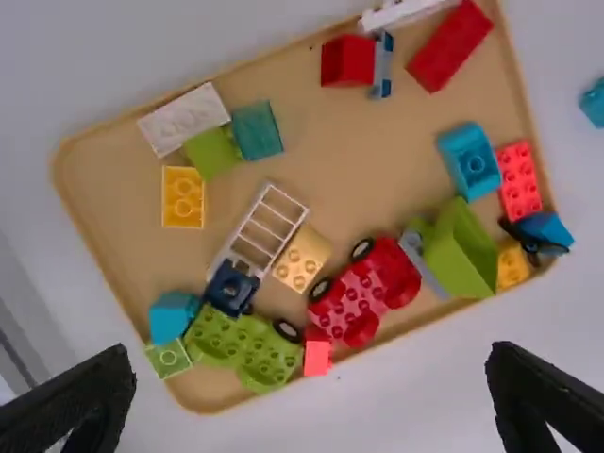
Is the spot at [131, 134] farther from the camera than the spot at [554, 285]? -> No
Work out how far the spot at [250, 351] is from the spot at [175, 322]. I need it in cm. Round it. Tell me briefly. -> Straight line: 7 centimeters.
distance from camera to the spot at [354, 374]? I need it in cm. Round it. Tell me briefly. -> Estimated at 36 centimeters.
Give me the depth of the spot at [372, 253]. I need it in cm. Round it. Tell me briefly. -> Roughly 30 centimeters.
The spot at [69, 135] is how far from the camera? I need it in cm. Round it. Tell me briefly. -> Roughly 30 centimeters.
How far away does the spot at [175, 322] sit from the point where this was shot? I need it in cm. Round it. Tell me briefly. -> About 30 centimeters.
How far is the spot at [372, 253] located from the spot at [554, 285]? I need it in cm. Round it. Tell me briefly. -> ~20 centimeters
